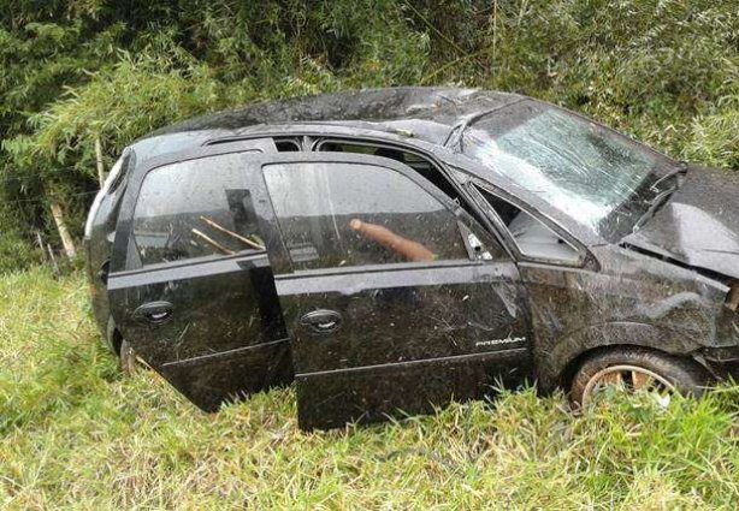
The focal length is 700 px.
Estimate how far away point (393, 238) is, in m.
2.912
